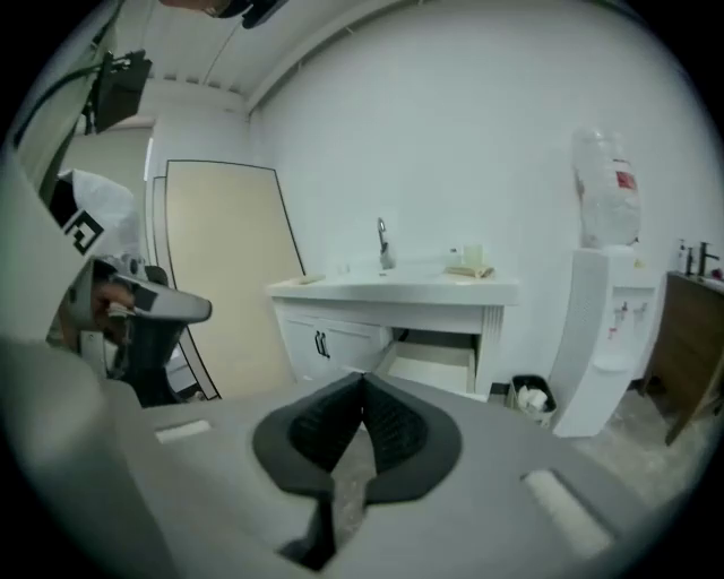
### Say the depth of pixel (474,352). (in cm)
45cm from the camera.

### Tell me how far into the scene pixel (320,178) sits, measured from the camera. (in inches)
The depth is 41in.

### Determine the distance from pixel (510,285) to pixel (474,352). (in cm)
Looks like 27cm.

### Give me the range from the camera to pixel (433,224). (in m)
Estimated at 0.78m.

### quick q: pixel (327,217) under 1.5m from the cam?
yes

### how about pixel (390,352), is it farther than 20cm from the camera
yes

